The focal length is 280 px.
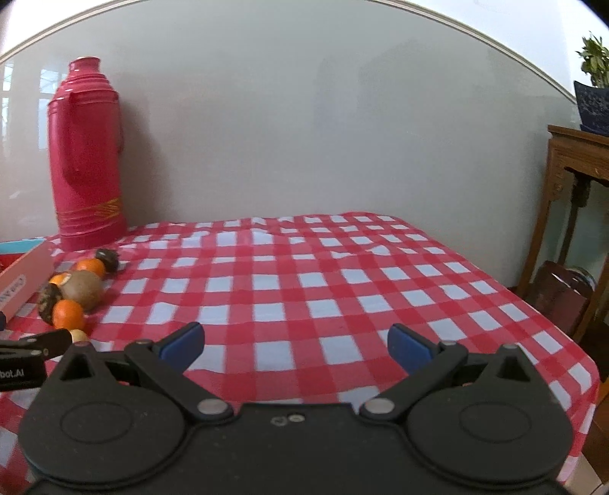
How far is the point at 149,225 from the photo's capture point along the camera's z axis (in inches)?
20.77

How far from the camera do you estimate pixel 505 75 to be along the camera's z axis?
1.749 feet

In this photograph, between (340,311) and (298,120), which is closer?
(340,311)

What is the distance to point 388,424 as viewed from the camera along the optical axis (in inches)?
1.99

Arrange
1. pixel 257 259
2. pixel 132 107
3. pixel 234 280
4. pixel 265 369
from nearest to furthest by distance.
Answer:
pixel 265 369 → pixel 234 280 → pixel 257 259 → pixel 132 107

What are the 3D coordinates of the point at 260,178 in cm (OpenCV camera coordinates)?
(-7.4, -16.7, 57.1)

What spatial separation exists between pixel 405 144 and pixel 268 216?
14.06 inches

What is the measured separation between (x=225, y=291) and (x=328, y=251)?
17.2 cm

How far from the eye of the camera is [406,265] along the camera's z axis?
0.382 meters

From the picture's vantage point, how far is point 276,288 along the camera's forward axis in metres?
0.328

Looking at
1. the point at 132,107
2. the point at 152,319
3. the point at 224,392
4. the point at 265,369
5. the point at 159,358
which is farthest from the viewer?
the point at 132,107

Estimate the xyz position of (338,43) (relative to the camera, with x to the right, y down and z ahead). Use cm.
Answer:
(9.1, -46.2, 47.6)

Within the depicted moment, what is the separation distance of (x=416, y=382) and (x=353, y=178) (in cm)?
58.5

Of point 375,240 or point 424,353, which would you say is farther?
point 375,240

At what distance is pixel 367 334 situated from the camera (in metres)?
0.250

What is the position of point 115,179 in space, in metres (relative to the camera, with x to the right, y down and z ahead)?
(-0.341, -0.148, 0.442)

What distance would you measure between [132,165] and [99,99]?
0.184 metres

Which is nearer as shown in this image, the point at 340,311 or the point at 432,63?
the point at 340,311

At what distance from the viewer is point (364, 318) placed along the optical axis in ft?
0.896

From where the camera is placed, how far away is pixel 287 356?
8.84 inches

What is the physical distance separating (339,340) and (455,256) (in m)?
0.291

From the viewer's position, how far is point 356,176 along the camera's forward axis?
60.2 cm

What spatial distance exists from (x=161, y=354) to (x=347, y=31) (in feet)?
2.193
